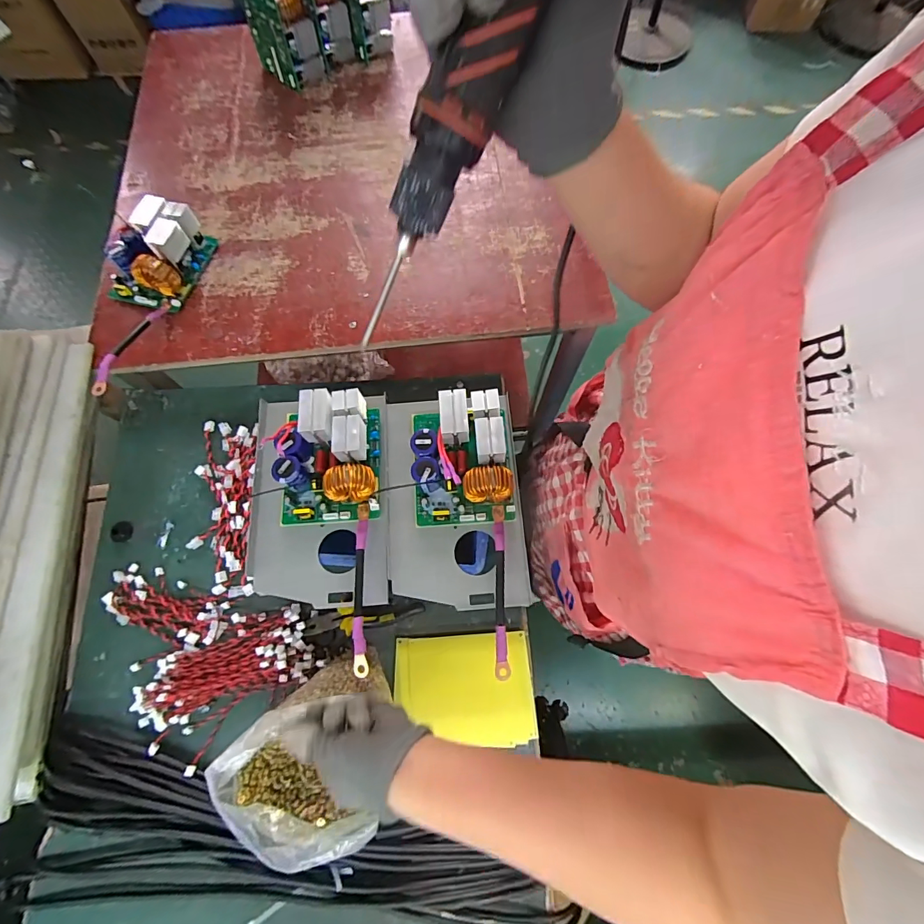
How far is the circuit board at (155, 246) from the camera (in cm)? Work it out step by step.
Edges: (185, 203), (122, 302)
True size ≈ 18.0 cm
Size in pixels = √((185 − 122)² + (302 − 203)²) = 117 px
Focal length ≈ 440 px
Depth = focal length × true size / size in pixels = 440 × 18.0 / 117 = 67.7 cm
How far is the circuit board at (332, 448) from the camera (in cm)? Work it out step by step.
Edges: (323, 387), (323, 523)
True size ≈ 16.6 cm
Size in pixels = 523 − 387 = 136 px
Depth = focal length × true size / size in pixels = 440 × 16.6 / 136 = 53.7 cm
